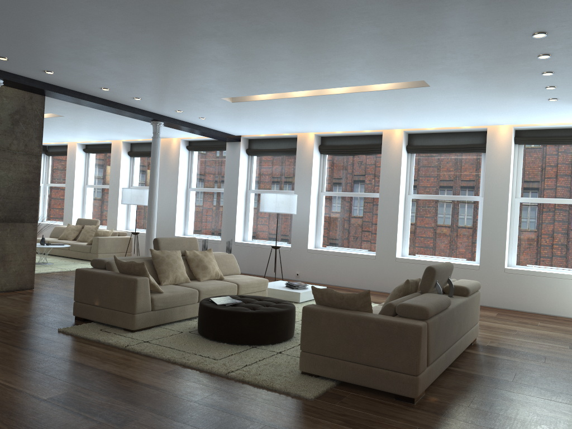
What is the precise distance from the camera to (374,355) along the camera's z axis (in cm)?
379

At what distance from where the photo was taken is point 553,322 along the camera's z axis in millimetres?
7253

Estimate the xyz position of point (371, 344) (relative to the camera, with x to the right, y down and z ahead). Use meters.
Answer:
(0.66, 1.00, 3.80)

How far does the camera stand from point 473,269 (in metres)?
8.39

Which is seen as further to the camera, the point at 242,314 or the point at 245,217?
the point at 245,217

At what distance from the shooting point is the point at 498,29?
4155 mm

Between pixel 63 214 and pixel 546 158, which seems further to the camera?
pixel 63 214

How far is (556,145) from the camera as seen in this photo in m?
8.15

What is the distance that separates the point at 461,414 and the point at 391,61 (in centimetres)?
344

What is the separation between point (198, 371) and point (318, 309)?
112cm

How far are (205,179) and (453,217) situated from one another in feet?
19.2

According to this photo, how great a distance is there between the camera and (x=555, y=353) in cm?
541

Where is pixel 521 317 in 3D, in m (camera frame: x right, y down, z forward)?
(3.55, 1.55, 7.46)

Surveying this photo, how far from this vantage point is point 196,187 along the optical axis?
1208 cm

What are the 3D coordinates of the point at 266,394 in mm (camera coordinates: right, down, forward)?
(-147, 1334, 3681)

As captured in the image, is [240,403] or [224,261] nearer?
[240,403]

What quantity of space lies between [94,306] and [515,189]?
22.4ft

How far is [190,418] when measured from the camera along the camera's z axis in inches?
125

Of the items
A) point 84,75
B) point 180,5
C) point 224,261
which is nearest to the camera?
point 180,5

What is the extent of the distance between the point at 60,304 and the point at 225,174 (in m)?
5.40

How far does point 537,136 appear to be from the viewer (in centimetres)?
822

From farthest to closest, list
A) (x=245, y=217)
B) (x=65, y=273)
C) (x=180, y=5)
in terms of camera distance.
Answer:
1. (x=245, y=217)
2. (x=65, y=273)
3. (x=180, y=5)

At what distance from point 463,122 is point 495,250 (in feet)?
7.16
